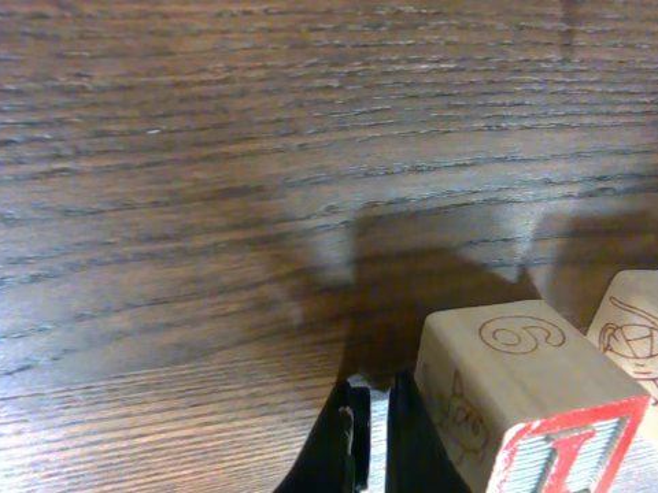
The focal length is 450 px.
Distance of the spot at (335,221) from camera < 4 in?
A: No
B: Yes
B
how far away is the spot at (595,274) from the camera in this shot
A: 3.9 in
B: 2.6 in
A
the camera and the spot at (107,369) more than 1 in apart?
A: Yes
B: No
A
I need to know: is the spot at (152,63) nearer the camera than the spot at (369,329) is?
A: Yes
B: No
A
